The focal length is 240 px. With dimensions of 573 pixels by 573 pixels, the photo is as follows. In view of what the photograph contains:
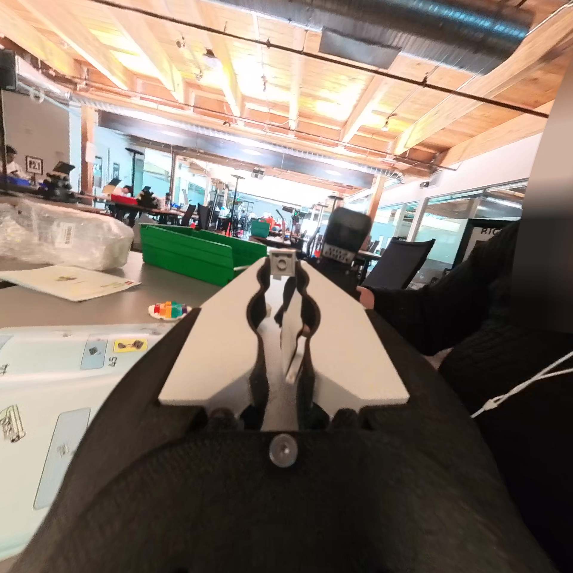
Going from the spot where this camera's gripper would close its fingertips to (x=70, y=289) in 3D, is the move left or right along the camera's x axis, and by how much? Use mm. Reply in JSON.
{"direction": "left", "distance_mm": 356}

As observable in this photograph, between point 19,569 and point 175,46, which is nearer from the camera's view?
point 19,569

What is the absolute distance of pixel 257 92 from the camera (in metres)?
4.70

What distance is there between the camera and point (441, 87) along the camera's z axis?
2986 mm

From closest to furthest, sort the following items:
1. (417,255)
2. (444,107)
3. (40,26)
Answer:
(417,255), (444,107), (40,26)

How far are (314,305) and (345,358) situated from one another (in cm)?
2.9

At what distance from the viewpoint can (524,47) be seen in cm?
240.9

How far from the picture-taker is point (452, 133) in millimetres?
4479

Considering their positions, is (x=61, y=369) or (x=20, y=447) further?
(x=61, y=369)

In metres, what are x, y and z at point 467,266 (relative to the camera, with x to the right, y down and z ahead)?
(0.274, -0.031, 0.364)

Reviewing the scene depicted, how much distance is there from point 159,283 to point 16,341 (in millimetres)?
311

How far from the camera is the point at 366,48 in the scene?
2.09m

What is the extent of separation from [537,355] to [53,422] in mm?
376

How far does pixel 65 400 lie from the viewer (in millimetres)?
177

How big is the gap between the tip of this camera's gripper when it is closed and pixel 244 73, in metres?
5.64

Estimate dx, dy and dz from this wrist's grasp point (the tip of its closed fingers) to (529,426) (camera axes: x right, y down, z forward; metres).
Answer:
(0.183, 0.121, 0.029)

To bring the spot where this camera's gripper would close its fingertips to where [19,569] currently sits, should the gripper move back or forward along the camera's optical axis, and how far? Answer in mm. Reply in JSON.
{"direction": "back", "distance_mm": 113}

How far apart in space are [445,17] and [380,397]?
9.647 feet

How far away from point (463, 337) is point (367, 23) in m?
2.64

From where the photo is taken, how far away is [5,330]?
24.3 centimetres

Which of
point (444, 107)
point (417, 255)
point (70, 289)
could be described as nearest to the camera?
point (70, 289)

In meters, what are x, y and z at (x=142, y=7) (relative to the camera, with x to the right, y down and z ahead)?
(-1.920, -3.715, 3.198)

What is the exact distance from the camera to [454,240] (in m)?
4.88

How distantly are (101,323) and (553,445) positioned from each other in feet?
1.51

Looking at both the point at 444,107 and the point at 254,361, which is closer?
the point at 254,361

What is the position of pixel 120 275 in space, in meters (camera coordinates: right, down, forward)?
(-0.356, -0.023, 0.516)

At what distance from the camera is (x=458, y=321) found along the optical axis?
362 millimetres
